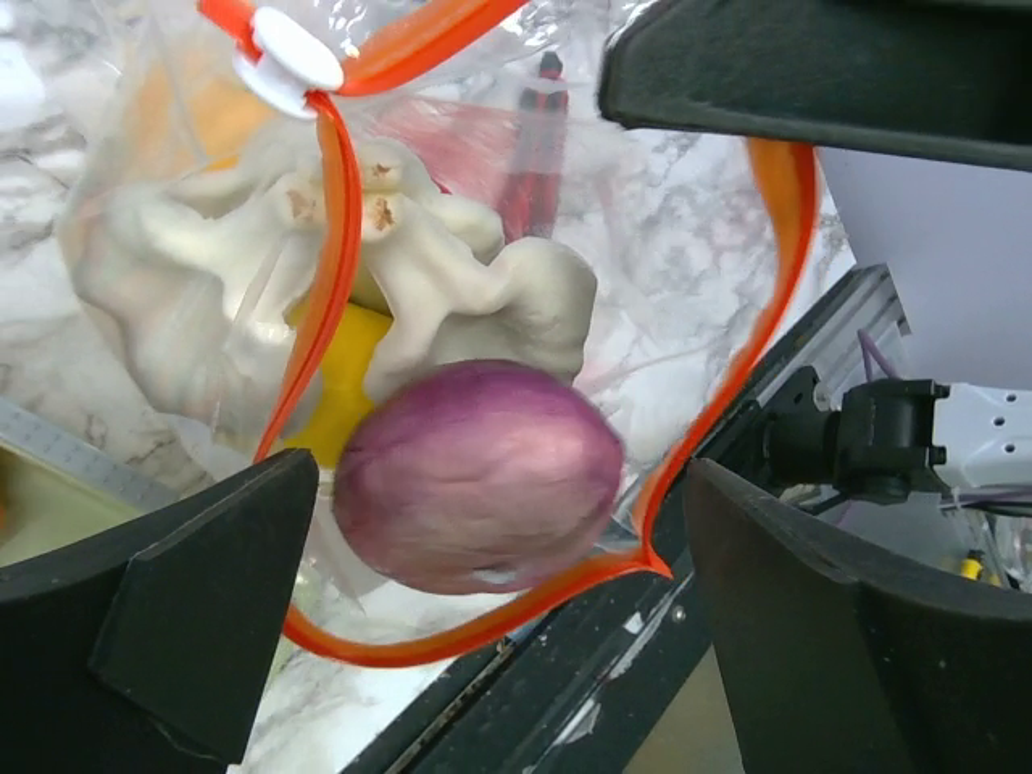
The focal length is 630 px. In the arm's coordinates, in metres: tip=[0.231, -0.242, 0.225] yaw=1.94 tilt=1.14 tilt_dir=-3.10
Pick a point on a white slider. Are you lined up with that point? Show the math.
White slider: pixel (295, 65)
Where the gripper would land, going straight down: (493, 474)
Offset right in the picture ≈ -0.058 m
Offset up in the picture ≈ 0.066 m
Picture right, in the arm's axes = (cos(yaw), sin(yaw)) = (cos(1.94), sin(1.94)) = (-0.361, 0.933)
Picture up, in the arm's axes = (-sin(yaw), cos(yaw)) = (-0.933, -0.361)
Move = offset right × picture right + offset up × picture up = -0.058 × (-0.361, 0.933) + 0.066 × (-0.933, -0.361) = (-0.041, -0.078) m
Target = tip + move = (0.231, -0.242) + (-0.041, -0.078) = (0.190, -0.320) m
Length of the move = √((-0.041)² + (-0.078)²) = 0.088 m
Lined up (within 0.02 m)? 0.088 ≥ 0.02, so no
